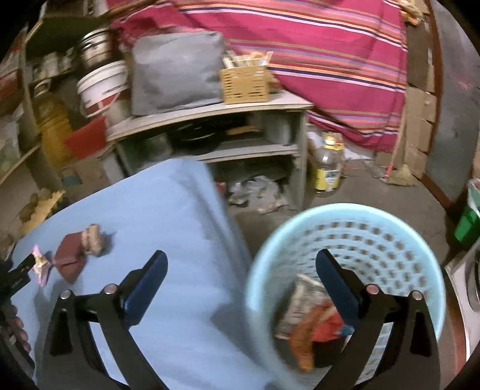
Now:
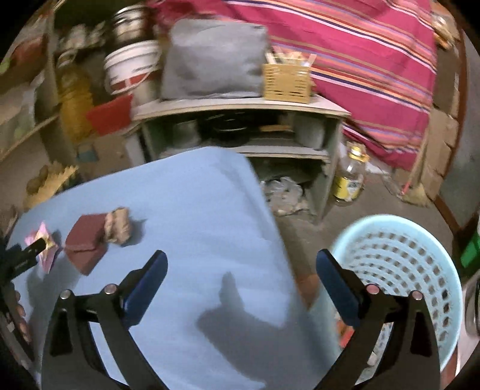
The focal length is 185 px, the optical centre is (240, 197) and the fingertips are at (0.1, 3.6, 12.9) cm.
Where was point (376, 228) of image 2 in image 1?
[326, 219]
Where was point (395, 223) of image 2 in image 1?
[353, 211]
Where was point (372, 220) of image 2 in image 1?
[321, 210]
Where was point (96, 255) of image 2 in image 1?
[79, 266]
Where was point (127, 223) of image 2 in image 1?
[98, 237]
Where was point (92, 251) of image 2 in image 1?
[75, 263]
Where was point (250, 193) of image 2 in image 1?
[205, 198]
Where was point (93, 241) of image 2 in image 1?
[75, 255]
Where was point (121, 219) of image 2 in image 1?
[93, 234]
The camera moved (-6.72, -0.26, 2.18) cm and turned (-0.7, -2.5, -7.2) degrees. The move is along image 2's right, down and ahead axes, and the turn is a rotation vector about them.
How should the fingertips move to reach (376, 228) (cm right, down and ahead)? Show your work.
Match in image 1: (326, 219)
Lens distortion: too large to triangulate
Depth ≈ 20.2 cm
Right of the camera ≈ 18.7 cm
Down from the camera ≈ 4.4 cm
From the fingertips = (right, down, depth) − fingertips = (18.7, 4.4, 20.2) − (0.1, 3.6, 12.9) = (18.6, 0.8, 7.3) cm
Would closing now pinch that exact spot? no
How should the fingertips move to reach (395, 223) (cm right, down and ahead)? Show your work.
Match in image 1: (353, 211)
Lens distortion: too large to triangulate
Depth ≈ 19.3 cm
Right of the camera ≈ 22.2 cm
Down from the camera ≈ 3.8 cm
From the fingertips = (right, down, depth) − fingertips = (22.2, 3.8, 19.3) − (0.1, 3.6, 12.9) = (22.1, 0.2, 6.4) cm
Would closing now pinch that exact spot? no
